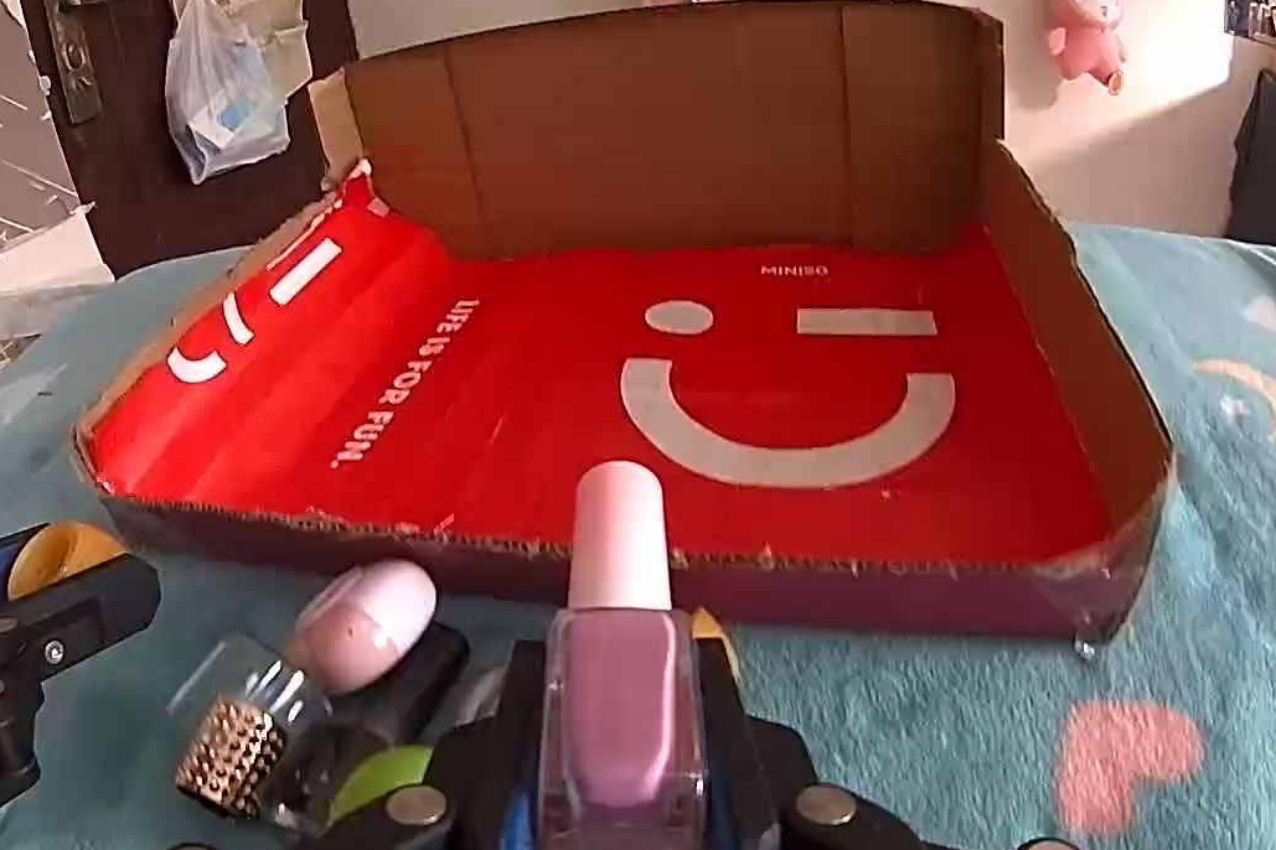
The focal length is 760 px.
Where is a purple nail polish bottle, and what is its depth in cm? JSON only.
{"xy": [623, 776], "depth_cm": 8.6}
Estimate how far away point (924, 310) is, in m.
0.34
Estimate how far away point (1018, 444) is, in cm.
24.1
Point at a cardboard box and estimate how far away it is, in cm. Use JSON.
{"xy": [747, 249], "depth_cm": 40.4}
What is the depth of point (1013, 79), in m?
1.13
